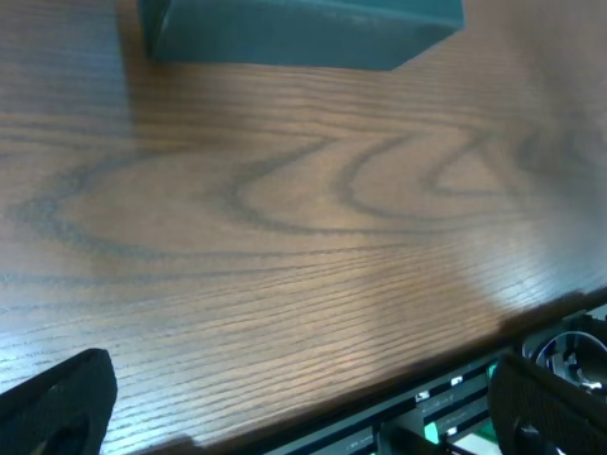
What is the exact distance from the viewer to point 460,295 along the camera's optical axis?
389mm

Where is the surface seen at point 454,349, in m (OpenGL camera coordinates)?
(0.140, -0.113, -0.381)

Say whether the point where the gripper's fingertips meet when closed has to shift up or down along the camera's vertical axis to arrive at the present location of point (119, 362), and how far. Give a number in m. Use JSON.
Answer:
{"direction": "down", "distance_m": 0.048}

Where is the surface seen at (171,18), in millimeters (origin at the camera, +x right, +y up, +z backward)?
(-69, 109, -211)

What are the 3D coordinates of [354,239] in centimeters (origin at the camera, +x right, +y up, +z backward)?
(4.1, -1.0, -33.4)

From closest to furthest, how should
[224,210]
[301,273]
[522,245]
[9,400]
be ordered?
[9,400]
[224,210]
[301,273]
[522,245]

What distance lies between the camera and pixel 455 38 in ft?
1.33

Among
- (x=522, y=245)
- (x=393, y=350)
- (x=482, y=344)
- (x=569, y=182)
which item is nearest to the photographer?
(x=393, y=350)

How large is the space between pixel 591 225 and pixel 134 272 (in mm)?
521

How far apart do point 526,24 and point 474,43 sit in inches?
3.86

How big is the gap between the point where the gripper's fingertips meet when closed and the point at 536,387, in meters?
0.05

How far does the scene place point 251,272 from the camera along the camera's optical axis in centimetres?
29.0

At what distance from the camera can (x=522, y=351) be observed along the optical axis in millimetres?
391

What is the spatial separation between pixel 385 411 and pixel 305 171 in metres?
0.20

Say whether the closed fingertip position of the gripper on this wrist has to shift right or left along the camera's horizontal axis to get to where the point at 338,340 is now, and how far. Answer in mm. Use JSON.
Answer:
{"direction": "right", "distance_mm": 29}

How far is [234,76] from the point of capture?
29.1 cm

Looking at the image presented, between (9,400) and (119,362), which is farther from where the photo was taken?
(119,362)

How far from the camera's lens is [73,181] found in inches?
9.44

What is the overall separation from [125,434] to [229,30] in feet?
0.81

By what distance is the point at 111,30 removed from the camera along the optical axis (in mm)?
253

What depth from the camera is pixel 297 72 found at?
0.32 metres

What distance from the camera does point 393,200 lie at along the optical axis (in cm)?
35.6

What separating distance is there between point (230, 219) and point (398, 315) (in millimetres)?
168

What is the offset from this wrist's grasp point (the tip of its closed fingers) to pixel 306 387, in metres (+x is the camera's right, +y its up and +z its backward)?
(0.004, -0.086, -0.211)

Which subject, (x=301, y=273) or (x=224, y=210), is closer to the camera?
(x=224, y=210)

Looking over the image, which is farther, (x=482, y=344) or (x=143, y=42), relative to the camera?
(x=482, y=344)

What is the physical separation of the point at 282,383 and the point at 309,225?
11.8cm
